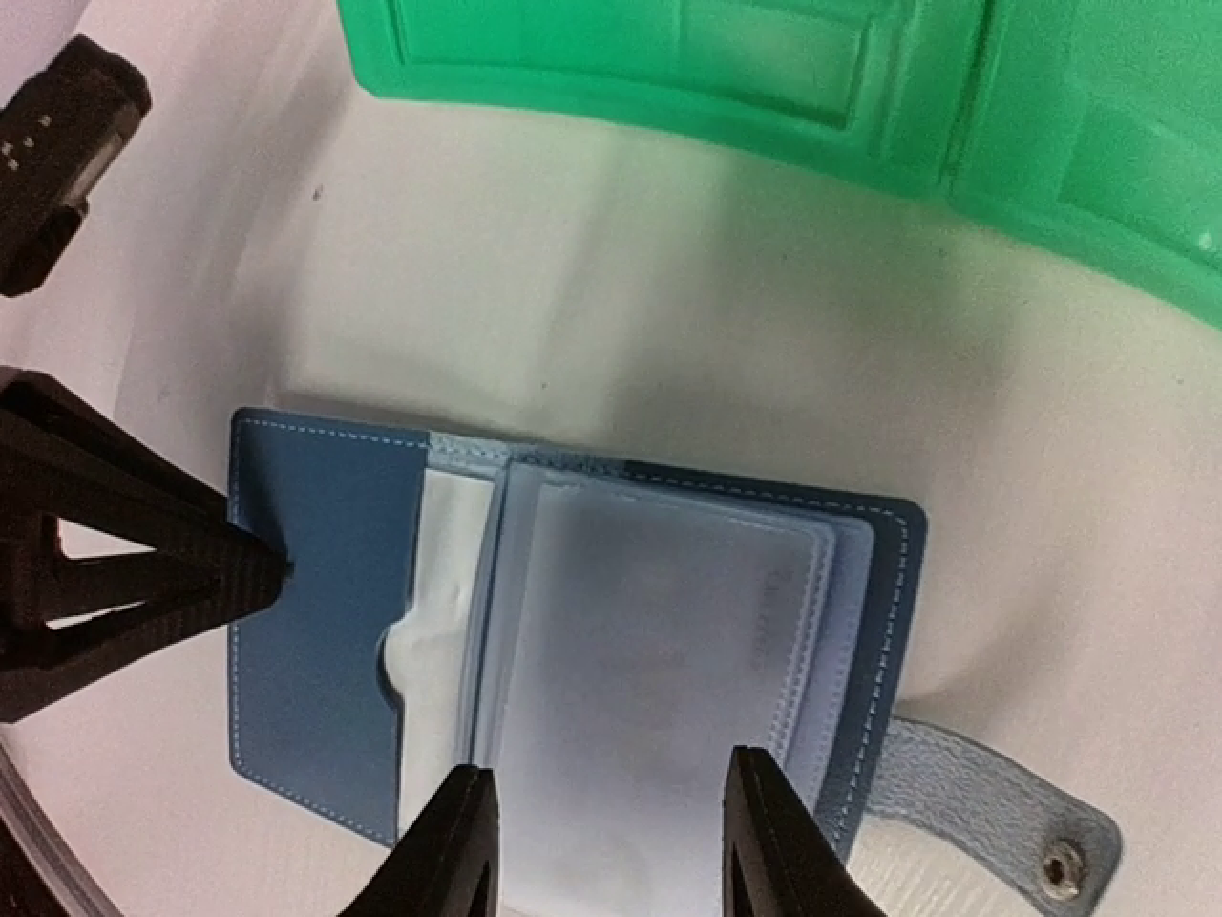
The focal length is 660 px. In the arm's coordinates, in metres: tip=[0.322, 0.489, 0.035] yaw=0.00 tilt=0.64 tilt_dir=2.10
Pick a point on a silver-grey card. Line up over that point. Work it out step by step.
Silver-grey card: pixel (650, 650)
Going straight down, the gripper lands at: (639, 743)
Offset right in the image ≈ 0.003 m
Offset up in the image ≈ 0.019 m
Image right, in the arm's axes = (cos(yaw), sin(yaw)) = (cos(0.00), sin(0.00)) = (1.000, 0.000)
Image up, in the arm's axes = (-sin(yaw), cos(yaw)) = (0.000, 1.000)
Move = offset right × image right + offset up × image up = 0.003 × (1.000, 0.000) + 0.019 × (0.000, 1.000) = (0.003, 0.019) m
Goal = tip + move = (0.322, 0.489) + (0.003, 0.019) = (0.325, 0.508) m
Distance to move = √(0.003² + 0.019²) = 0.019 m
Lined up to begin with (within 0.02 m)? 0.019 < 0.02, so yes
